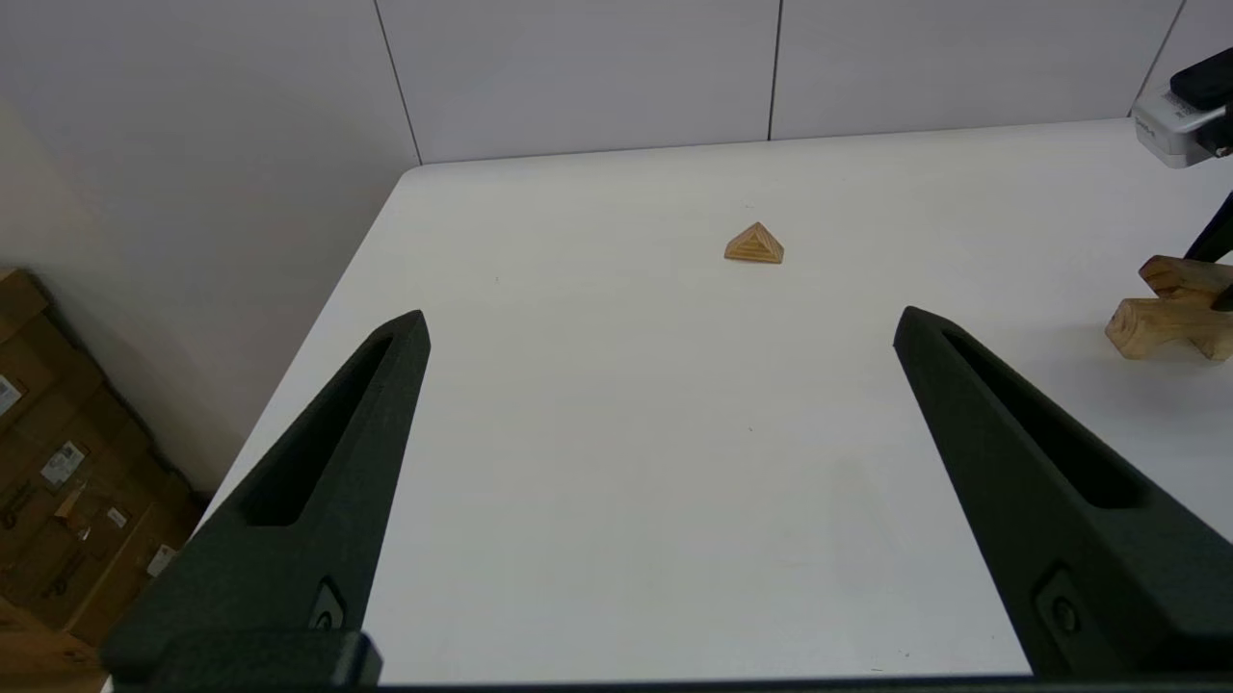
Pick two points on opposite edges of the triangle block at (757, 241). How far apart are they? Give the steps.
Physical size ≈ 4.0 cm
Edge pixels: (733, 239), (780, 244)
Apparent size = √((780 − 733)² + (244 − 239)²) = 47 px
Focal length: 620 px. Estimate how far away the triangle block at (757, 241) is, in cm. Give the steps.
Distance = focal length × physical size / apparent size = 620 × 4.0 / 47 = 52.8 cm
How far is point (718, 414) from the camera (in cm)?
39.2
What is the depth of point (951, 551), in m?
0.310
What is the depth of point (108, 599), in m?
1.027
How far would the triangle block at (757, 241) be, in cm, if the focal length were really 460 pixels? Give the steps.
Distance = focal length × physical size / apparent size = 460 × 4.0 / 47 = 39.1 cm
